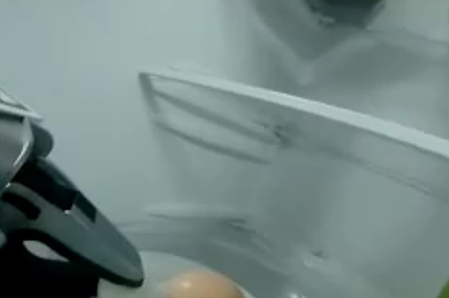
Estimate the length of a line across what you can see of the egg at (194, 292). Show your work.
Actual size ≈ 5.7 cm
Edge pixels: (163, 291), (243, 294)
Apparent size = √((243 − 163)² + (294 − 291)²) = 80 px
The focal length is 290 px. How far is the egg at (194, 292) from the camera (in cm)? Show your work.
Distance = focal length × actual size ÷ apparent size = 290 × 5.7 ÷ 80 = 20.7 cm
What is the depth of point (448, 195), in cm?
30.1
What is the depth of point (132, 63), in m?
0.265
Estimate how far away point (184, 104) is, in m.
0.320
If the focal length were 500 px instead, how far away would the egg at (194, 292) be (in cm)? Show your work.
Distance = focal length × actual size ÷ apparent size = 500 × 5.7 ÷ 80 = 35.6 cm
